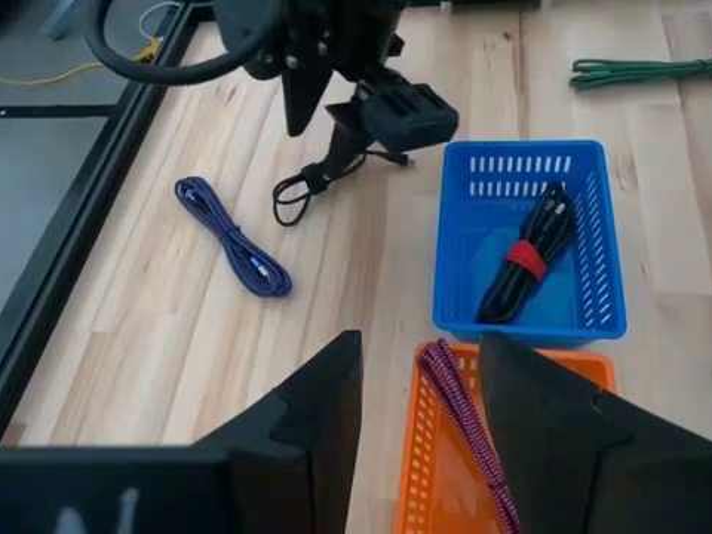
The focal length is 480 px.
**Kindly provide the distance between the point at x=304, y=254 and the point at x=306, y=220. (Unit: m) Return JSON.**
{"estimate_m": 0.035}

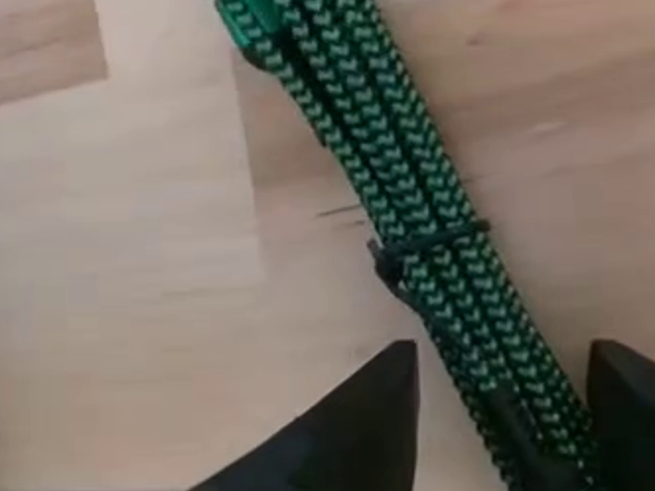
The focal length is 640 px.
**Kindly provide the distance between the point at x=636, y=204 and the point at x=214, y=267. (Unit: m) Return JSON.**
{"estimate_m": 0.078}

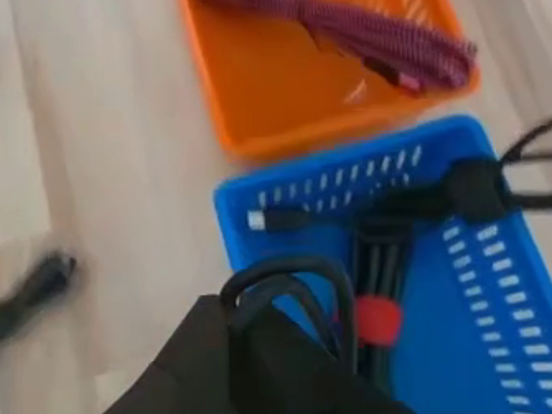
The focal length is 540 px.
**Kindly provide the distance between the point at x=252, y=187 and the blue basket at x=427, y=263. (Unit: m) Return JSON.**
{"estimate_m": 0.103}

